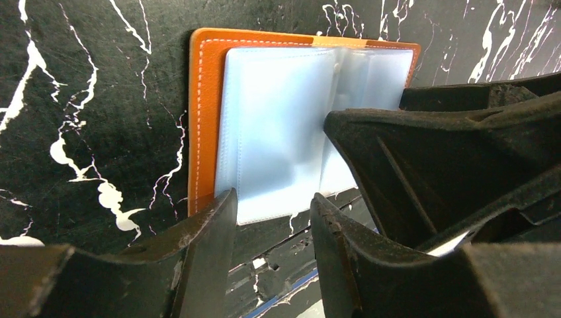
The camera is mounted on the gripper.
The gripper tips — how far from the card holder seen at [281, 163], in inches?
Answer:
0.7 in
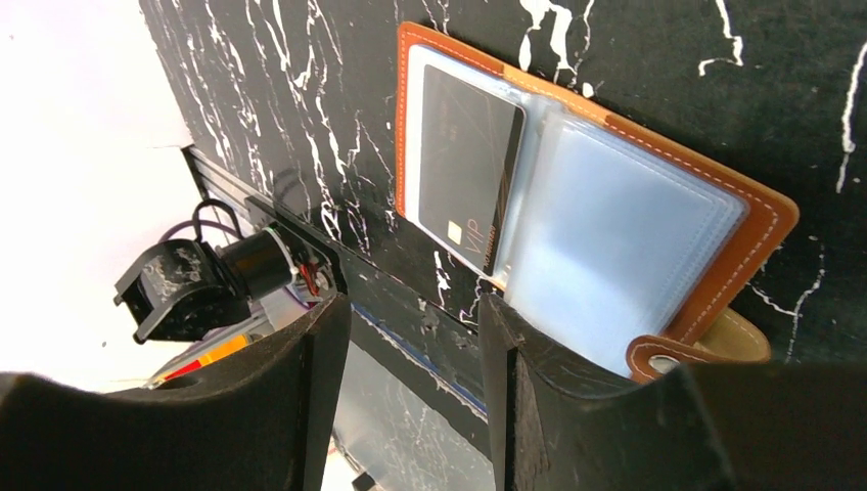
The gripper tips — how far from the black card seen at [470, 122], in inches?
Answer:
3.0 in
